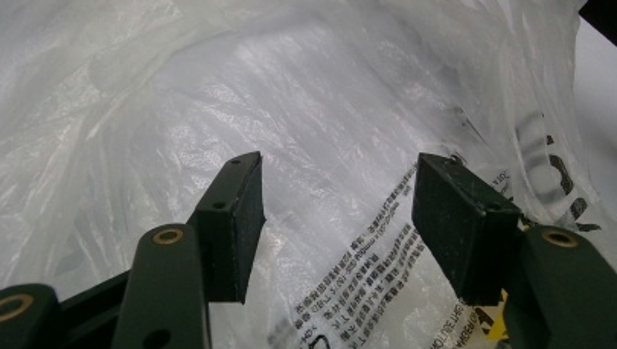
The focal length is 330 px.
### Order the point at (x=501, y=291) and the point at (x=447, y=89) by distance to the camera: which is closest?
Of the point at (x=501, y=291) and the point at (x=447, y=89), the shallower in depth is the point at (x=501, y=291).

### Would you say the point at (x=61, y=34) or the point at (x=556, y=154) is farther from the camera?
Looking at the point at (x=61, y=34) and the point at (x=556, y=154), the one further back is the point at (x=556, y=154).

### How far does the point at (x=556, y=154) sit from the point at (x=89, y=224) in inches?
In the real scene, the point at (x=89, y=224) and the point at (x=556, y=154) are separated by 9.1 in, point to point.

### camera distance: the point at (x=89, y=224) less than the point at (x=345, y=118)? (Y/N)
Y

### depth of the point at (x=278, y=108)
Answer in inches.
The point at (x=278, y=108) lies at roughly 6.5 in from the camera.

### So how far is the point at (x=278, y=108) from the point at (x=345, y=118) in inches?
The real-world distance between the point at (x=278, y=108) and the point at (x=345, y=118) is approximately 1.5 in.

